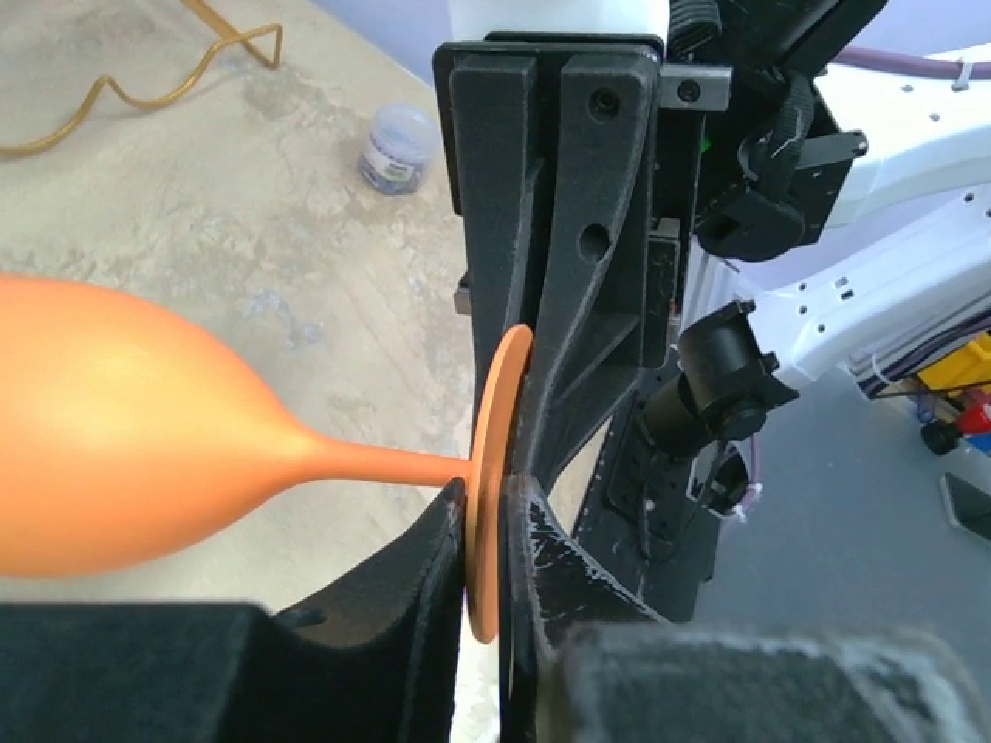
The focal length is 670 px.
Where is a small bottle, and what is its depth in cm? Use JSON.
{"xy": [400, 140], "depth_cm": 56.4}
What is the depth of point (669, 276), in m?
0.20
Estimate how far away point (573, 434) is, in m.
0.20
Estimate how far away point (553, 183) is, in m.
0.18
